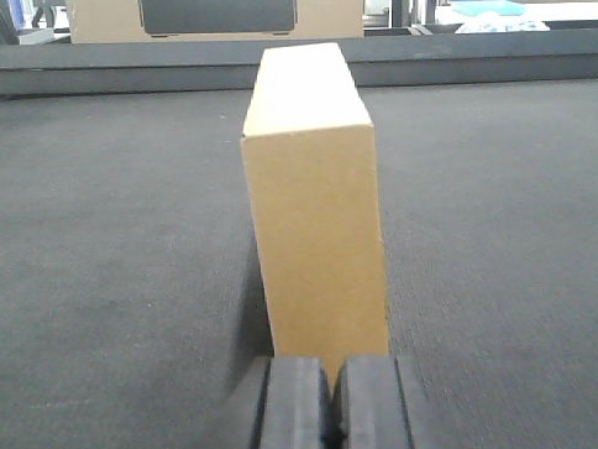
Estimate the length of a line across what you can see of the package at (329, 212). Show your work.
Physical size ≈ 5.1 cm
Endpoints: (254, 219), (378, 208)
Size in the image = √((378 − 254)² + (219 − 208)²) = 124 px
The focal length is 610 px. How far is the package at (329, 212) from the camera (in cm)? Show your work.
Depth = focal length × physical size / size in the image = 610 × 5.1 / 124 = 25.1 cm
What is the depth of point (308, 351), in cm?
27.8
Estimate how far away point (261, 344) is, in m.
0.359
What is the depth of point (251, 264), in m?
0.452
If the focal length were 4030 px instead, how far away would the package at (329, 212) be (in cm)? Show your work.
Depth = focal length × physical size / size in the image = 4030 × 5.1 / 124 = 165.8 cm
